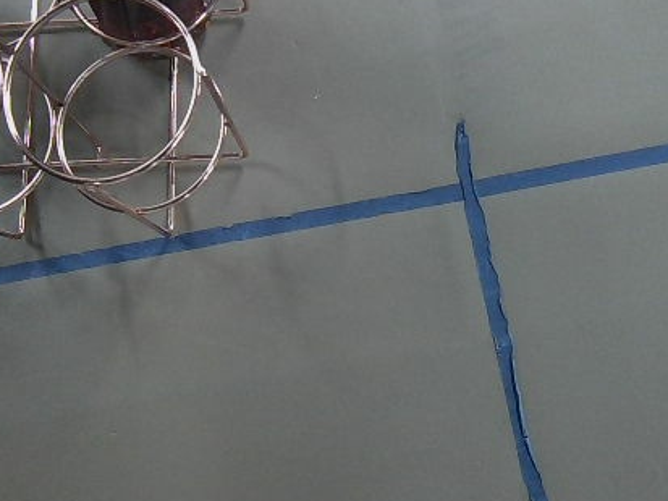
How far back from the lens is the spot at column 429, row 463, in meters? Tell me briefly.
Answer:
Estimated at 0.391 m.
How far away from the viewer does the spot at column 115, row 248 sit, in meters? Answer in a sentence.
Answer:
The camera is 0.418 m from the spot at column 115, row 248.
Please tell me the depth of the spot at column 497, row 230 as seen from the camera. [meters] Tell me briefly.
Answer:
0.409 m.
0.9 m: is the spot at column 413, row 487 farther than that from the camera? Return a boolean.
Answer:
False
